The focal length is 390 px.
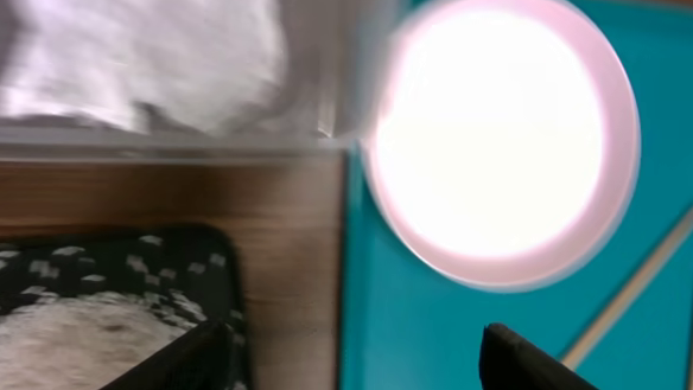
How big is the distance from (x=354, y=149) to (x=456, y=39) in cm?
9.3

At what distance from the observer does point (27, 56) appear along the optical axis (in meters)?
0.183

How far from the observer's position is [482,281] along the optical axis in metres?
0.243

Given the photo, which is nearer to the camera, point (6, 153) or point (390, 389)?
point (6, 153)

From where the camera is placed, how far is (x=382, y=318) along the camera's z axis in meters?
0.247

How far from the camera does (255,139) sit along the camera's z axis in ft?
0.745

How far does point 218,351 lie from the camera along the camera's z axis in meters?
0.088

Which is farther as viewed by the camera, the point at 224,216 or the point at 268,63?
the point at 224,216

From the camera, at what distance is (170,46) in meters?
0.179

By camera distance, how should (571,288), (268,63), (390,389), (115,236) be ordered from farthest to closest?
(571,288), (390,389), (115,236), (268,63)

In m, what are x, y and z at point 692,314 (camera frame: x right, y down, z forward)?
(0.272, 0.094, 0.291)

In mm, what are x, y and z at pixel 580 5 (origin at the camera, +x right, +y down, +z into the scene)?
(156, -127, 252)

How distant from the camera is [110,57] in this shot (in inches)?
7.00

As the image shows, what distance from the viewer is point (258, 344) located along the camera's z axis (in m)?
0.237

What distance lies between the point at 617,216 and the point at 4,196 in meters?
0.368

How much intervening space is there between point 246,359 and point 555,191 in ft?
0.757

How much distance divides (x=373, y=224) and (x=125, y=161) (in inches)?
5.81

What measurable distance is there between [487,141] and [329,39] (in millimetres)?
119

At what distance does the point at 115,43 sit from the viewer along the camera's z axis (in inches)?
6.95

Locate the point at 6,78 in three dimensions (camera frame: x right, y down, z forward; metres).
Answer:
(-0.163, -0.056, 0.189)

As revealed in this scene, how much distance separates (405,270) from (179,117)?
0.158 meters

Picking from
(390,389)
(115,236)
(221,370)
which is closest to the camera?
(221,370)

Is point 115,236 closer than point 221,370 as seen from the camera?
No
